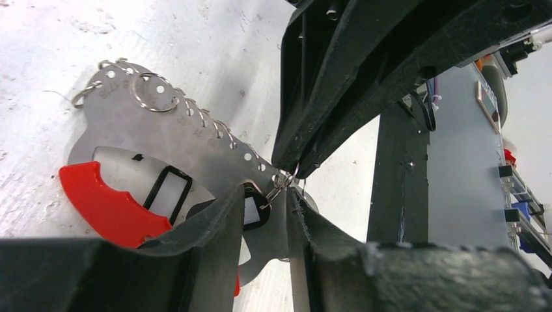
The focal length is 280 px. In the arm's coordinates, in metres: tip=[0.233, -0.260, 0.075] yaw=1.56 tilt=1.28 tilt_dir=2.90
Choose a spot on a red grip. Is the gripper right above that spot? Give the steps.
Red grip: pixel (118, 217)
Going straight down, the gripper lands at: (259, 192)
Offset right in the picture ~ -0.059 m
Offset up in the picture ~ -0.015 m
Picture right, in the arm's axes = (cos(yaw), sin(yaw)) = (cos(1.56), sin(1.56)) = (0.011, 1.000)
Picture up, in the arm's axes = (-sin(yaw), cos(yaw)) = (-1.000, 0.011)
Move = offset right * picture right + offset up * picture up = -0.059 * (0.011, 1.000) + (-0.015) * (-1.000, 0.011) = (0.014, -0.059) m
New position = tip + move = (0.233, -0.260) + (0.014, -0.059) = (0.247, -0.319) m
Length of the move = sqrt(0.014**2 + (-0.059)**2) = 0.061 m
Lined up (within 0.02 m)? 0.061 >= 0.02, so no
